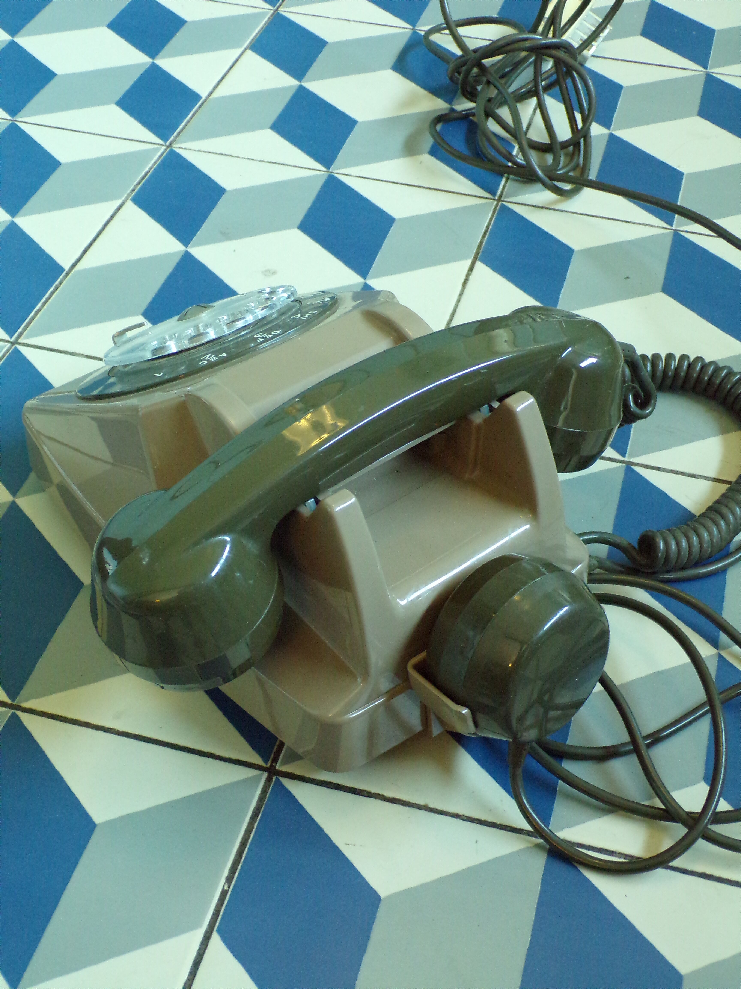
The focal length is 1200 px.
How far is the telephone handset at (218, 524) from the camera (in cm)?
41.1
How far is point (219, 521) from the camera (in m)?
0.38
